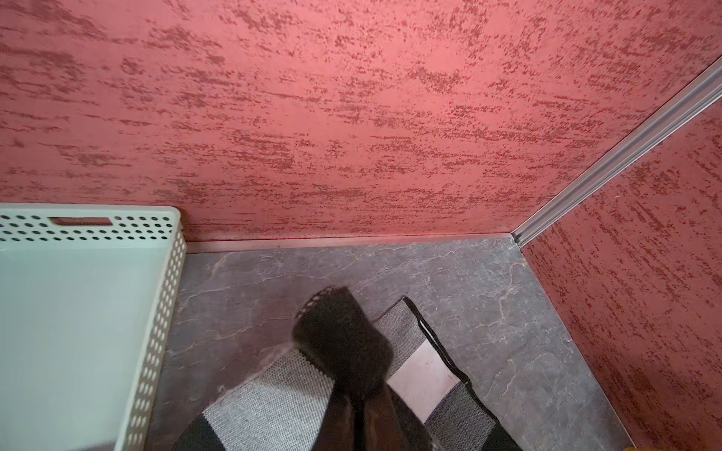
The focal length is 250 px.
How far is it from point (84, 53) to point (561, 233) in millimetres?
849

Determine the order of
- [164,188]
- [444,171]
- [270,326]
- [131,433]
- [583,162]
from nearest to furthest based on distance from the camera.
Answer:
[131,433] → [164,188] → [270,326] → [444,171] → [583,162]

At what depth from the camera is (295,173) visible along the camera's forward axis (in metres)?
0.375

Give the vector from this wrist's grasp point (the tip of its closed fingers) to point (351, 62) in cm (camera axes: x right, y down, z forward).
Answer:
(-0.8, -20.9, 17.1)

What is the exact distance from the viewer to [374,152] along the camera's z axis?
371mm

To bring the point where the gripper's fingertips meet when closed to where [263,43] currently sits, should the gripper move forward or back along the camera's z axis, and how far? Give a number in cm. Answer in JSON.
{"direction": "forward", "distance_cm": 14.3}

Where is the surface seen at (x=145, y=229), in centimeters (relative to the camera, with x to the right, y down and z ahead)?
(-32.9, 0.9, 39.1)

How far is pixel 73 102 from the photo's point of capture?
250 mm

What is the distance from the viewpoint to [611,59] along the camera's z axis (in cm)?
33.0

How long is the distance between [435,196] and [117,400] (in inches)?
21.34

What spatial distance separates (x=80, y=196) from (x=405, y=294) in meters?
0.518

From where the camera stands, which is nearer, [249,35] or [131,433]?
[249,35]

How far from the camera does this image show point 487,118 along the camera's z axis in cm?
36.4

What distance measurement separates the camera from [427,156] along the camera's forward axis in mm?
399

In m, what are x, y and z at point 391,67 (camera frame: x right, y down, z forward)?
(0.036, -0.161, 0.278)

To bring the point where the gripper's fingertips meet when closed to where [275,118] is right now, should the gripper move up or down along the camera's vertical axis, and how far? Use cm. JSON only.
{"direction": "up", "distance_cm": 16.8}

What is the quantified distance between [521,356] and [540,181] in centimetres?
33.1

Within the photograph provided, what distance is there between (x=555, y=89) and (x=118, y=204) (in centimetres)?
63.4

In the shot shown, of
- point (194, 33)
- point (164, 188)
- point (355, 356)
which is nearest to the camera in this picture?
point (355, 356)

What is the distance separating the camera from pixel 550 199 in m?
0.604

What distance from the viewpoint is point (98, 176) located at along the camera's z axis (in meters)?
0.320

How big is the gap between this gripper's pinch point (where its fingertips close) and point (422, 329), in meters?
0.403

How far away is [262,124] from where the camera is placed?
30.4 cm

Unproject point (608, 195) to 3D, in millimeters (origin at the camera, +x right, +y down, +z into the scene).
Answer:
(522, -54, 527)

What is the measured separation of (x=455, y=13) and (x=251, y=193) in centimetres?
33.3

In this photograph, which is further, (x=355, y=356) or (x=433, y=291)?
(x=433, y=291)

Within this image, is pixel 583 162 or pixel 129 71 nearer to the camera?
pixel 129 71
